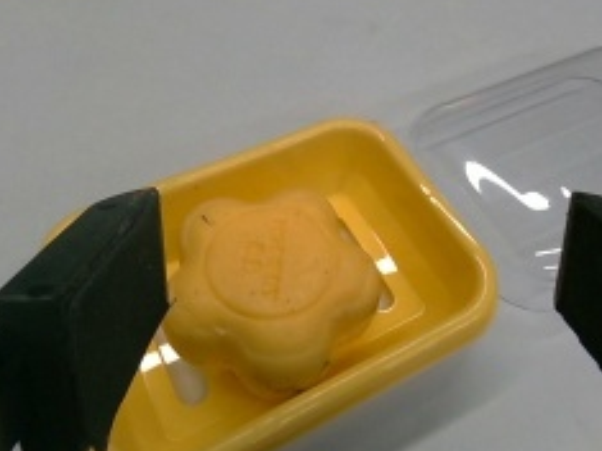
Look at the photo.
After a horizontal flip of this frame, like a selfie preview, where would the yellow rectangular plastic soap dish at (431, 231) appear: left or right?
Left
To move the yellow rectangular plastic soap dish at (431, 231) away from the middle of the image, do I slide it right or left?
Right
